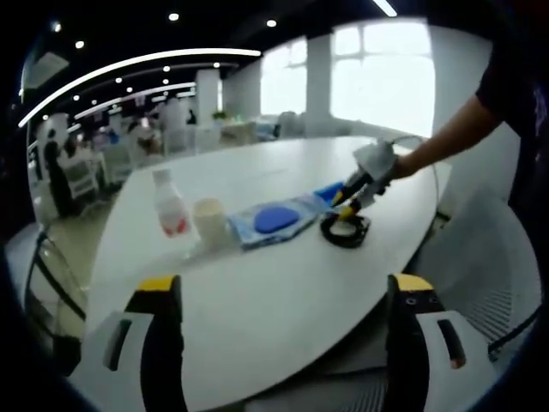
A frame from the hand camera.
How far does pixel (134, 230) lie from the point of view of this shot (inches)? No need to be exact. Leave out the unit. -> 14
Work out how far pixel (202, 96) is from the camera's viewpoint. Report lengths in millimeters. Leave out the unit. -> 4537
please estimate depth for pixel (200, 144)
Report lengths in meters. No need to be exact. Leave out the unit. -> 2.84
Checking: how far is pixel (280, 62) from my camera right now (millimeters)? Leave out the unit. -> 3319
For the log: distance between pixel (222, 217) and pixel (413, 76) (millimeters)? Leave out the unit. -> 2726
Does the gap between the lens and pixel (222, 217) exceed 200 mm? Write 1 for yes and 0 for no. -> 1
